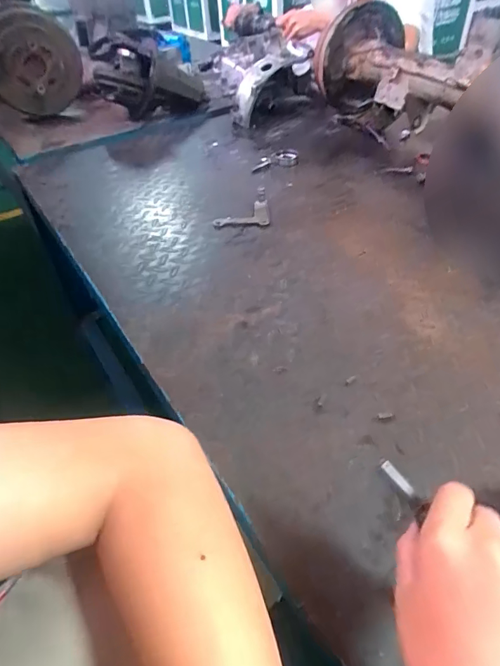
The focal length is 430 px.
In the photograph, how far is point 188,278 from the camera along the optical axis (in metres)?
0.65

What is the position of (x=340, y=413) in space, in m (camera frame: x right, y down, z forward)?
(0.095, 0.085, 0.450)

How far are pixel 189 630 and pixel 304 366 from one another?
12.91 inches

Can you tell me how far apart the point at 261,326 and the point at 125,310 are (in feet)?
0.63

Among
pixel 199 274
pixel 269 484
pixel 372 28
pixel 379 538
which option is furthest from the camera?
pixel 372 28

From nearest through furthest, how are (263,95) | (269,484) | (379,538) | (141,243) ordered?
(379,538), (269,484), (141,243), (263,95)

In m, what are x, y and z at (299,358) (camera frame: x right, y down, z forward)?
(0.060, 0.030, 0.516)

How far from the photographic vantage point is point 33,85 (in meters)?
1.28

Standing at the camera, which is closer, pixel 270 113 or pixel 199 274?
pixel 199 274

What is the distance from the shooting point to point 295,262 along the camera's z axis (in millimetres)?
671

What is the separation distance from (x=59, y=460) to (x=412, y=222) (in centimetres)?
76.7

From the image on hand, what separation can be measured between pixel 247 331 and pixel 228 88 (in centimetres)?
114.0

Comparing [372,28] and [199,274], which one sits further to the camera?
[372,28]

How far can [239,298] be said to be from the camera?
1.981 ft

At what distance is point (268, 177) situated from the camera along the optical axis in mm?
924

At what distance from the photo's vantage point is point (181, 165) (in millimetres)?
1016

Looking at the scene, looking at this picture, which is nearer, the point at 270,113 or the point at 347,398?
the point at 347,398

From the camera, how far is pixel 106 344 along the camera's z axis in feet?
4.60

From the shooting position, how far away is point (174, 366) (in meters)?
0.51

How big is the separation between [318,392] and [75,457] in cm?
28.6

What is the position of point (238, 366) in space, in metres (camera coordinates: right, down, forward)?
(-0.013, 0.041, 0.510)

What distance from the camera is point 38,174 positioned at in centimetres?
94.7

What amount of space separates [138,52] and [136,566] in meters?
1.41
